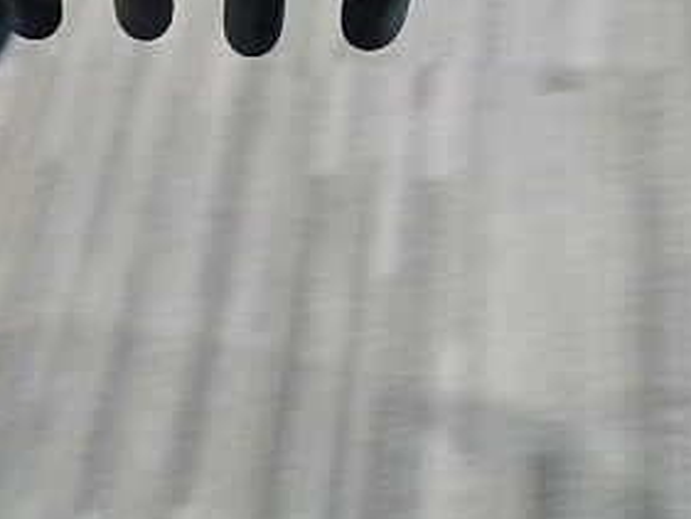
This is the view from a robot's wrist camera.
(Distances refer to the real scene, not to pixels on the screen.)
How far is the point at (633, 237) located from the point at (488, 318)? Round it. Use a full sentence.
A string stretched from the point at (633, 237) to the point at (488, 318) would measure 13 cm.
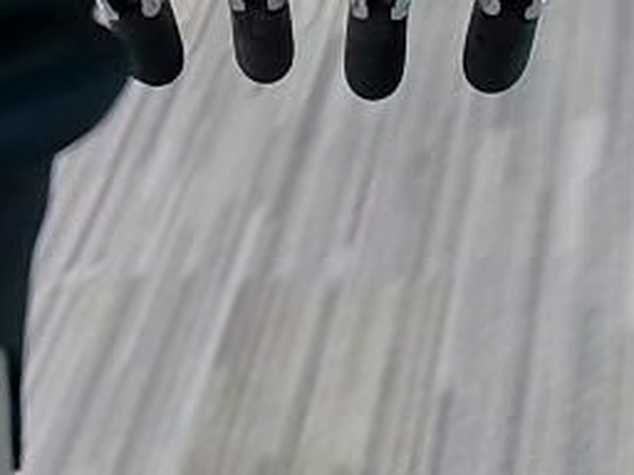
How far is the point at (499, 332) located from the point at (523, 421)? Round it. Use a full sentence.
A string stretched from the point at (499, 332) to the point at (523, 421) would measure 9 cm.
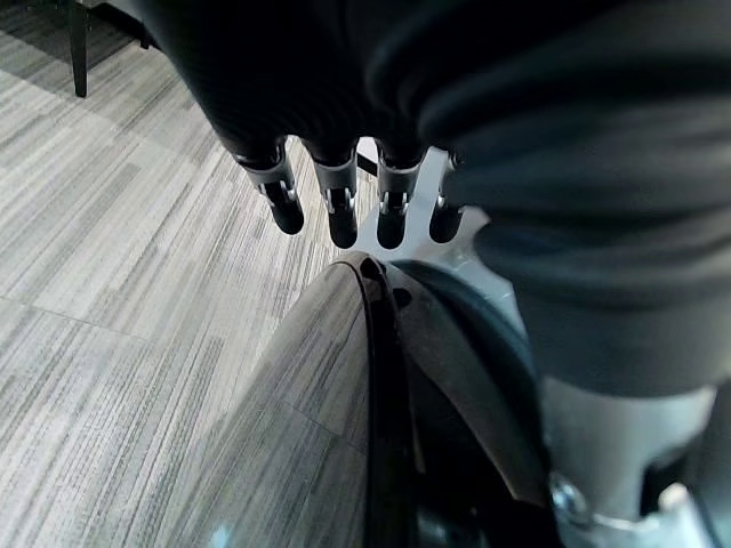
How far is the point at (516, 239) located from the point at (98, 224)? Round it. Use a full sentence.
A string stretched from the point at (516, 239) to the point at (98, 224) would measure 86 cm.
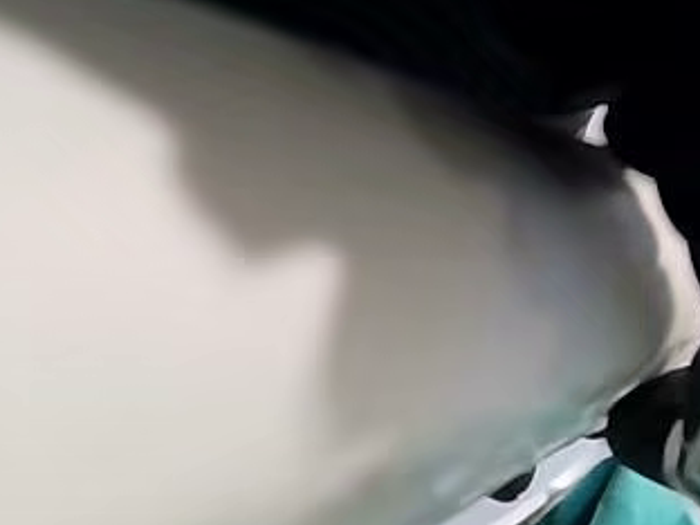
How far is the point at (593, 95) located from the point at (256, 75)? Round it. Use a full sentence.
A string stretched from the point at (593, 95) to the point at (256, 75) would measure 3 cm.
